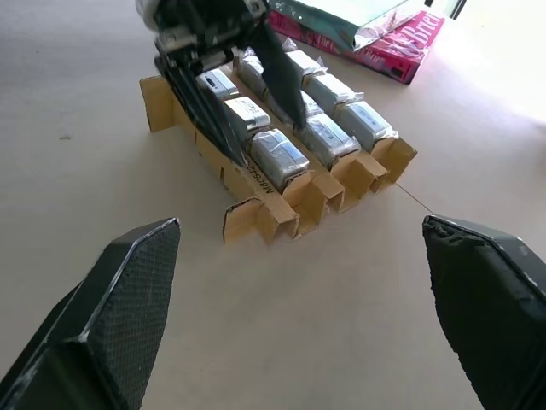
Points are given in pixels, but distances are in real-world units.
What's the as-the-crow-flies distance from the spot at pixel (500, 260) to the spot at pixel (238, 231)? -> 0.199 metres
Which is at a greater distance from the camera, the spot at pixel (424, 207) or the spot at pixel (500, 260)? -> the spot at pixel (424, 207)
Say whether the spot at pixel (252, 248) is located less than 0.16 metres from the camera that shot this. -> nope
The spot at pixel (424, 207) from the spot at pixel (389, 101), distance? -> 0.156 metres
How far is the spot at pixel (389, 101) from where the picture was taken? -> 0.399 metres
